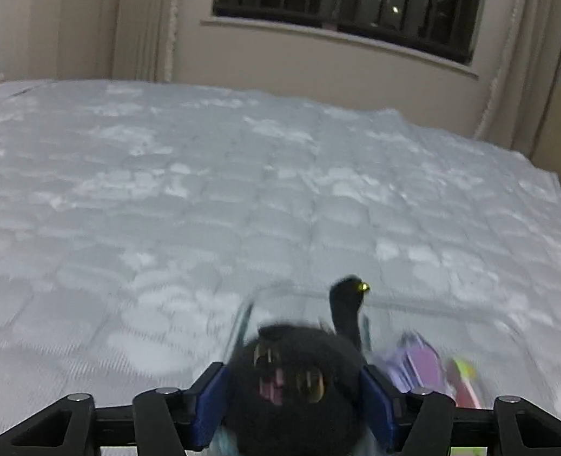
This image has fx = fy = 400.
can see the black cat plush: true
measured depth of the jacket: can't see any jacket
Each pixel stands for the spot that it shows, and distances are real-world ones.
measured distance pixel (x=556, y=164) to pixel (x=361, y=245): 39.2 inches
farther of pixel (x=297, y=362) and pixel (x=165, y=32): pixel (x=165, y=32)
